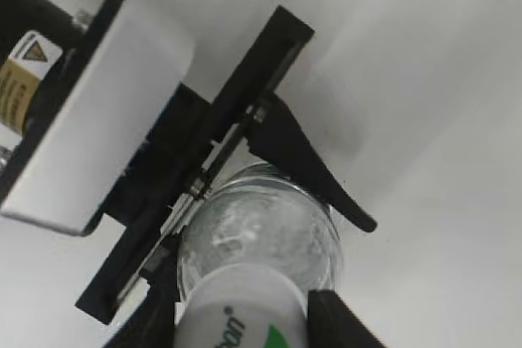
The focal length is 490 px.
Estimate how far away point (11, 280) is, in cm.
31.2
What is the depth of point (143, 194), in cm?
17.6
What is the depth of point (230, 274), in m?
0.104
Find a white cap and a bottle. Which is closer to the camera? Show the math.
White cap: pixel (241, 332), depth ≈ 9.7 cm
Bottle: pixel (259, 246), depth ≈ 15.1 cm
Depths: 9.7 < 15.1
Closer: white cap
